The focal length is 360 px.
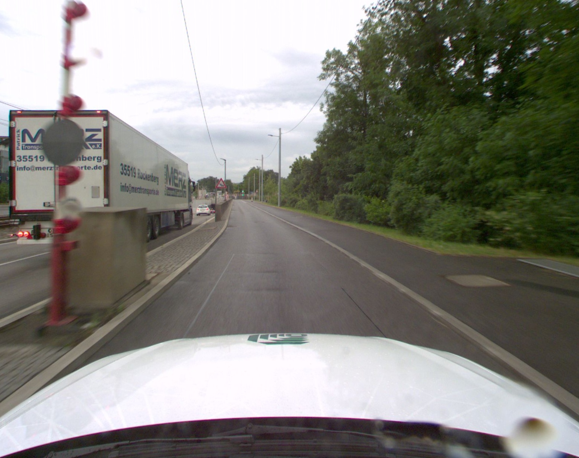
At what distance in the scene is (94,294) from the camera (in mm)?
4925

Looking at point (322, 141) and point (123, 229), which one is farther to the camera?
point (322, 141)

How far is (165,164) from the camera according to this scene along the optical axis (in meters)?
16.3

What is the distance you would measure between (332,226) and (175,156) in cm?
897

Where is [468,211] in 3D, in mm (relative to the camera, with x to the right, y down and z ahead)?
(7494, -779, 15702)

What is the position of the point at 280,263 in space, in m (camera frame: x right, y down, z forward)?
(-0.24, 0.79, 8.66)

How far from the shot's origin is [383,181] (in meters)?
22.9

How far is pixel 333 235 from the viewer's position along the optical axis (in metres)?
14.6

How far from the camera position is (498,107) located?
21123 mm

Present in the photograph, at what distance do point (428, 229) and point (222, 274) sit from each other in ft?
30.6

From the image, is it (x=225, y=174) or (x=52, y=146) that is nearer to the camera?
(x=52, y=146)

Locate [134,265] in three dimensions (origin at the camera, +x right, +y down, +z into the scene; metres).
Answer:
(-2.45, 0.55, 5.68)

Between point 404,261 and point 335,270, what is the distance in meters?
1.73

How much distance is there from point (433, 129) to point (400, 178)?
14.5 feet

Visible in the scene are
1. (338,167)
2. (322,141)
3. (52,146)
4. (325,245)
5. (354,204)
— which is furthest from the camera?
(322,141)

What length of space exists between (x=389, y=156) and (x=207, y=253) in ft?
61.8

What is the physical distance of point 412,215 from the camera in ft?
49.4

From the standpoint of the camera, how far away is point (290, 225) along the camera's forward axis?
20.1m

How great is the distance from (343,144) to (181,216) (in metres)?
17.9

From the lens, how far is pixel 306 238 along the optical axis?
1379cm

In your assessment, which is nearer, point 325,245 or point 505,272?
point 505,272

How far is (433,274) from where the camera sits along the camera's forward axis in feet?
23.0

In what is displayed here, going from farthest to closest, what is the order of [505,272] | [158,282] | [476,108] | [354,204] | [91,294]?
1. [354,204]
2. [476,108]
3. [505,272]
4. [158,282]
5. [91,294]
